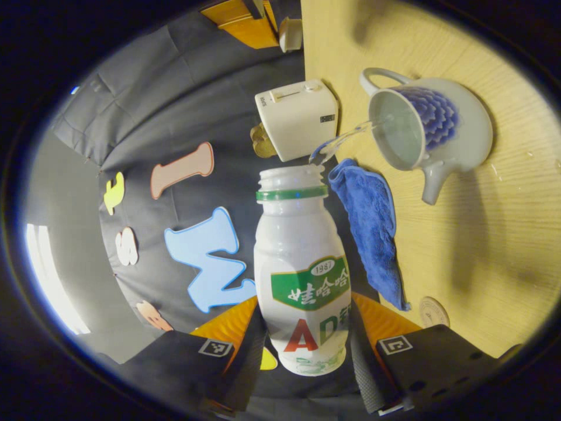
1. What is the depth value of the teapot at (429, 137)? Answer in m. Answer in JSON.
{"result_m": 0.063}
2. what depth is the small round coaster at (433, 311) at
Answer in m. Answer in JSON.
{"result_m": 0.171}
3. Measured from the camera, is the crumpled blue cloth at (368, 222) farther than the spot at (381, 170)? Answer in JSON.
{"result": true}
